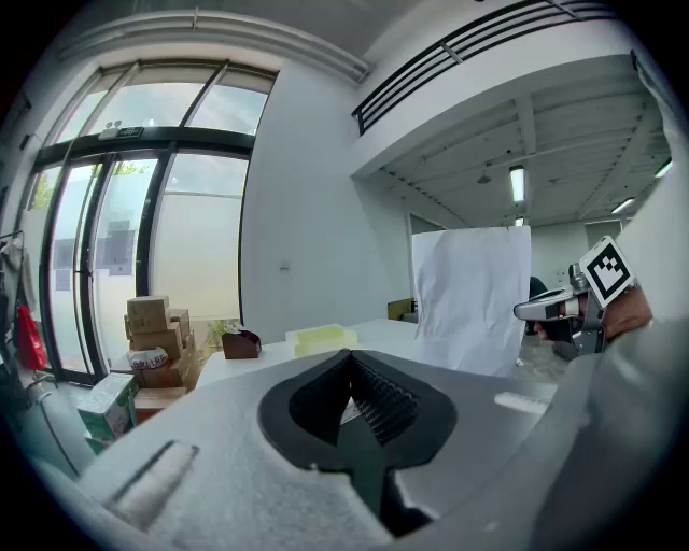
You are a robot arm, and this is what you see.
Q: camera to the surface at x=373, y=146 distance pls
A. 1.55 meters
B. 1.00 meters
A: A
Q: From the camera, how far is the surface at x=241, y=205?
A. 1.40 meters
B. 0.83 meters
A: A
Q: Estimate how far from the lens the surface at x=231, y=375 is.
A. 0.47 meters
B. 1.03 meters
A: A
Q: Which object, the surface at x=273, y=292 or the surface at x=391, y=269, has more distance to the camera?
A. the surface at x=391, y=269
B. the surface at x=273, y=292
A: A
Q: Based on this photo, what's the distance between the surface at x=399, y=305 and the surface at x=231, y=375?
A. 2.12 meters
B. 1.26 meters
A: A
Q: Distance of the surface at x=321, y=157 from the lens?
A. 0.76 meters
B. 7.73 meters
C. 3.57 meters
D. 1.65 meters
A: D
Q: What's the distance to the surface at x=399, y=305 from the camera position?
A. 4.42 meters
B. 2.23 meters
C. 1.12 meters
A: B
